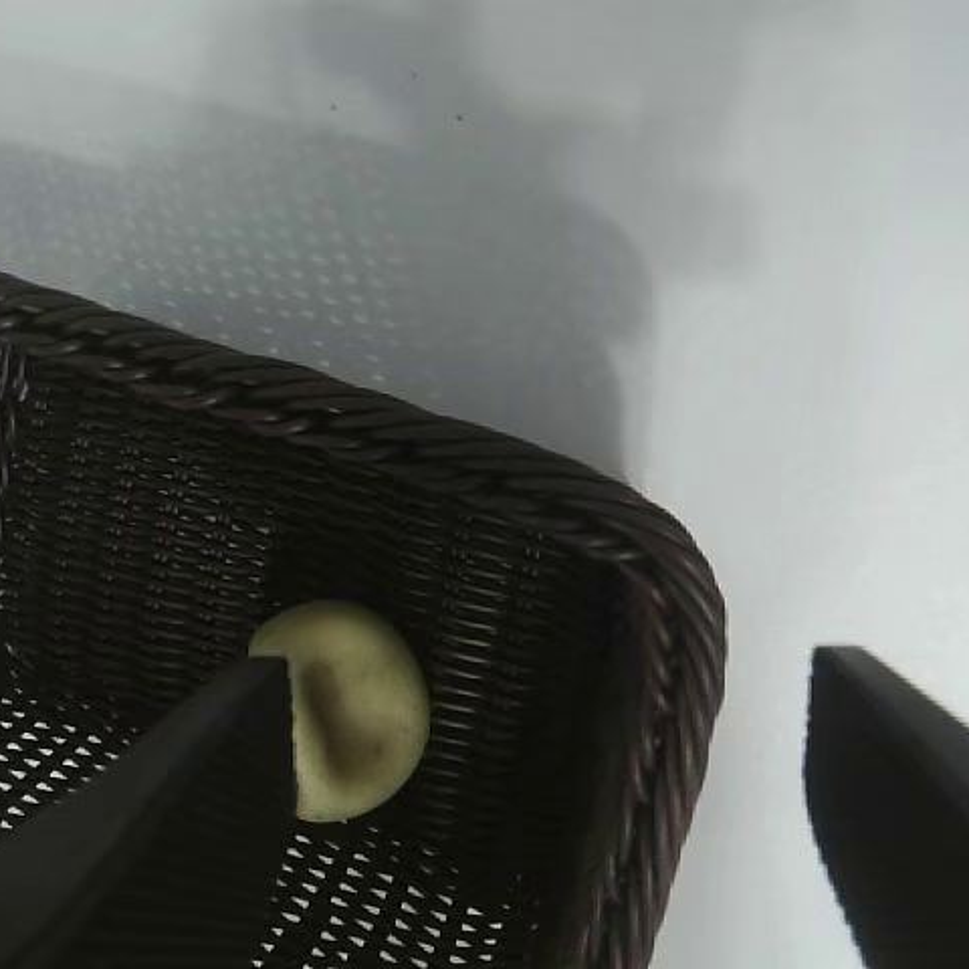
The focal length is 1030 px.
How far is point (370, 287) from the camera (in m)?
0.338
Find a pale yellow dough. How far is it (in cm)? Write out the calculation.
Location: (358, 691)
Opposite edges: (318, 602), (379, 803)
Size in the image = √((379 - 318)² + (803 - 602)²) = 210 px
Physical size ≈ 6.3 cm
Distance from the camera = focal length × physical size / size in the image = 1030 × 6.3 / 210 = 30.9 cm
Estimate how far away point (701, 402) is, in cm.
31.4
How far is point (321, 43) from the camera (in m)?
0.338
